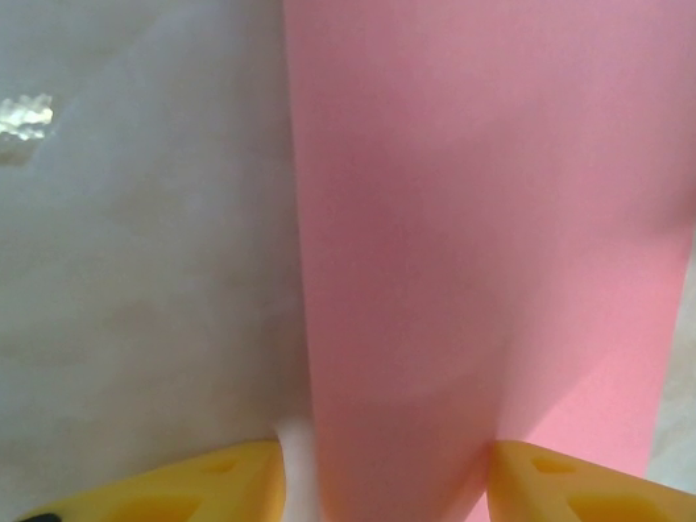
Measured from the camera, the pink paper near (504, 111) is 81 millimeters away.
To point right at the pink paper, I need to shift 18 millimeters right and 59 millimeters up.
